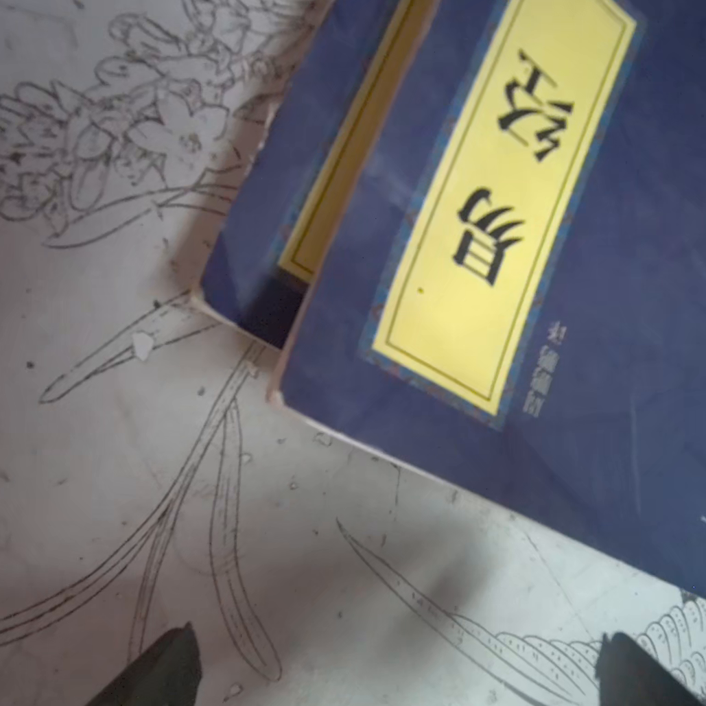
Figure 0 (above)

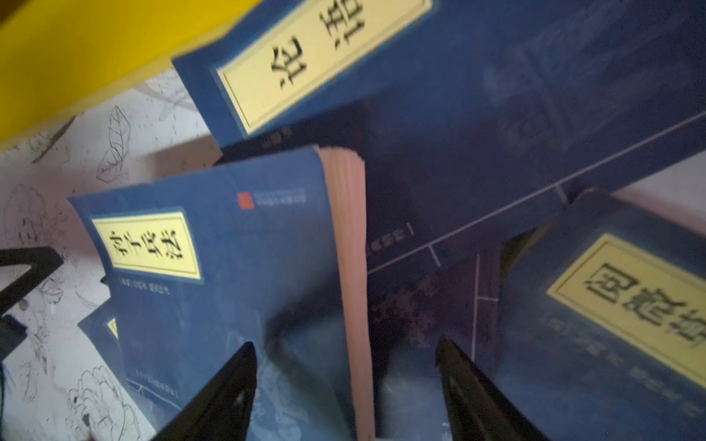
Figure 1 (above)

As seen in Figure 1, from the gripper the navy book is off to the left.
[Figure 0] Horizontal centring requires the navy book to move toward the left.
